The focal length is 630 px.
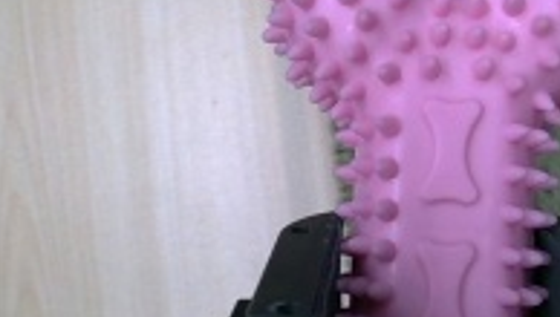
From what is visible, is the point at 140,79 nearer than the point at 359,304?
No

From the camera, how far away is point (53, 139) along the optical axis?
0.314m

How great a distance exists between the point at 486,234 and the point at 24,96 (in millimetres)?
289

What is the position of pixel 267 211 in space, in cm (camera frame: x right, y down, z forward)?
(-0.5, 2.4, 27.7)

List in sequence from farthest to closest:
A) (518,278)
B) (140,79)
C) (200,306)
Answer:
(140,79) > (200,306) > (518,278)

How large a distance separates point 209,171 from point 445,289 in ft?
0.721

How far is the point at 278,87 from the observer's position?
0.285 meters

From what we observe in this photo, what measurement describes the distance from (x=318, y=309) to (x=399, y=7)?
0.132ft

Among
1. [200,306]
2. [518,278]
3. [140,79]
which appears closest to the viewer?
[518,278]

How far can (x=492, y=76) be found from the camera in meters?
0.078

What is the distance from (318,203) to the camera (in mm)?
271

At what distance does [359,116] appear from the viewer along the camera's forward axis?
8.4 centimetres

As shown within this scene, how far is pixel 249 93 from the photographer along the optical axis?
0.289 meters

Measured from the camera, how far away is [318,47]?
0.087 m

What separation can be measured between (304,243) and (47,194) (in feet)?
0.814

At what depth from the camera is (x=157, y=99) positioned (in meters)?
0.302

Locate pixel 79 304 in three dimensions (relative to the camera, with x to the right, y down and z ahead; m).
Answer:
(-0.089, 0.067, 0.296)

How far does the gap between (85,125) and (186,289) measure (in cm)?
9.2

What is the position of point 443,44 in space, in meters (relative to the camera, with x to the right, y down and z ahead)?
(0.021, -0.015, 0.080)

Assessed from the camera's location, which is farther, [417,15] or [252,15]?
[252,15]

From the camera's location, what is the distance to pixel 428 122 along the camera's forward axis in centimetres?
7.9

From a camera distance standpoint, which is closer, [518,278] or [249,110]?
[518,278]
